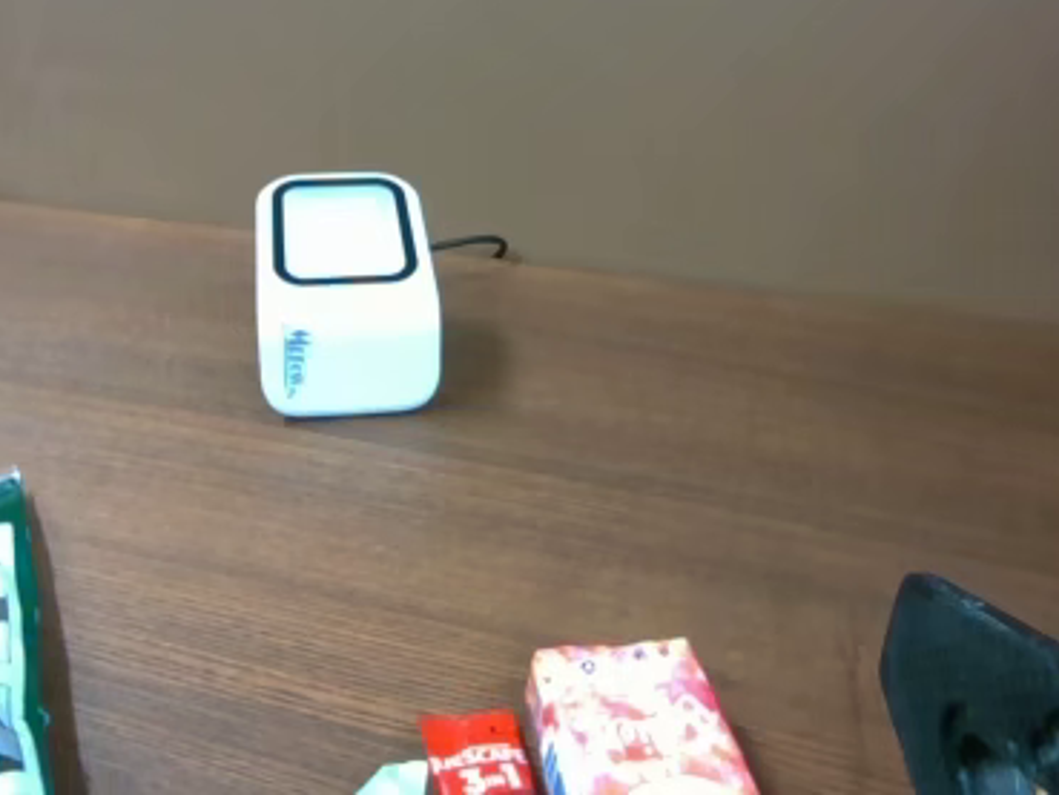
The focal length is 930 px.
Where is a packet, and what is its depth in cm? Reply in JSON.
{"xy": [632, 736], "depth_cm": 27.1}
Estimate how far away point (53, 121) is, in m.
0.692
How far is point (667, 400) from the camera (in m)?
0.486
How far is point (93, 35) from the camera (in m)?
0.654
